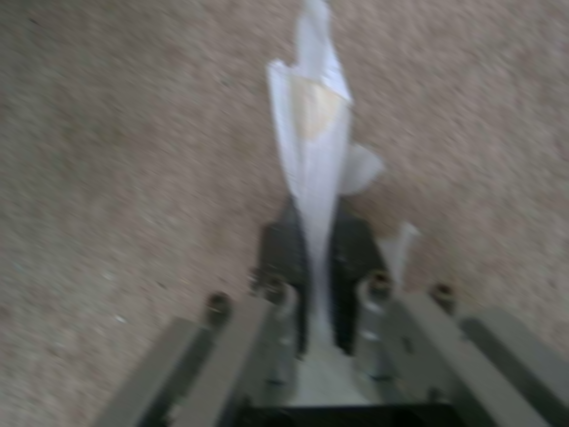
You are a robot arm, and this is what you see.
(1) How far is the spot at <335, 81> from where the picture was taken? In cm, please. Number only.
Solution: 12.9
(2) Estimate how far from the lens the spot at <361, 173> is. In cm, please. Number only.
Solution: 12.9
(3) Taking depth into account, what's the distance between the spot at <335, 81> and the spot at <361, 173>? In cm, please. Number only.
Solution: 3.3
